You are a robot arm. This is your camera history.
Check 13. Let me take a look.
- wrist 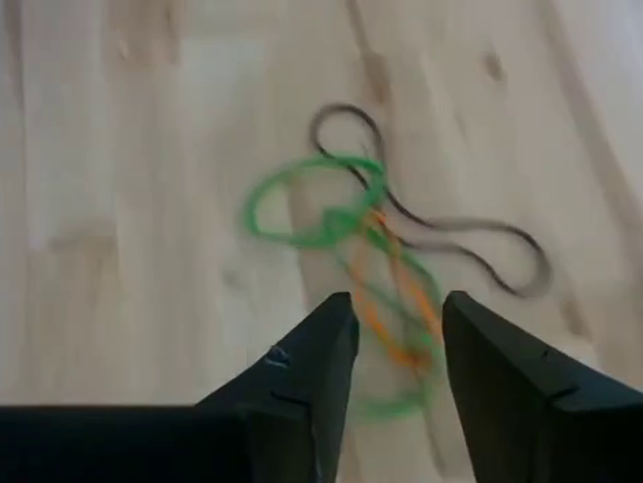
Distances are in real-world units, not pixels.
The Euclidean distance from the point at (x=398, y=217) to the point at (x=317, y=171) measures 4.8 cm.
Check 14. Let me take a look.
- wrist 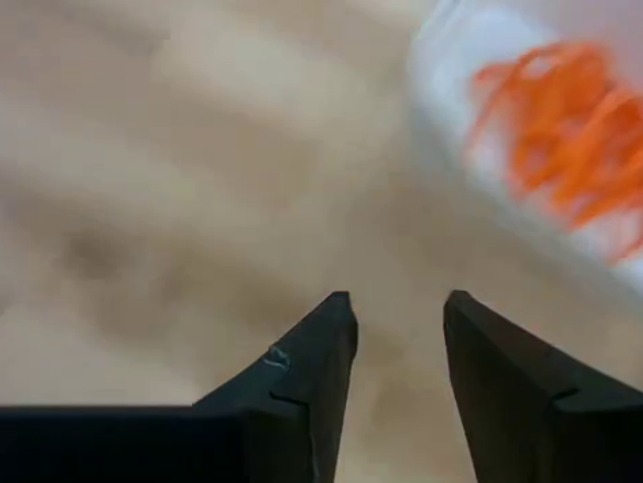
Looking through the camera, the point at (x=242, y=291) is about 21.9 cm away.
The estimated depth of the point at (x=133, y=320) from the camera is 21.4 cm.
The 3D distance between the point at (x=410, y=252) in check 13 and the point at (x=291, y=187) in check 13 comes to 6.9 cm.
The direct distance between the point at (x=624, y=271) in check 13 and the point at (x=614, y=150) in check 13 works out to 6.5 cm.
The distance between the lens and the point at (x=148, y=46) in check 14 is 23.8 cm.
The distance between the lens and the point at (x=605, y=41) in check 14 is 23.3 cm.
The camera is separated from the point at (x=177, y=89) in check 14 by 23.5 cm.
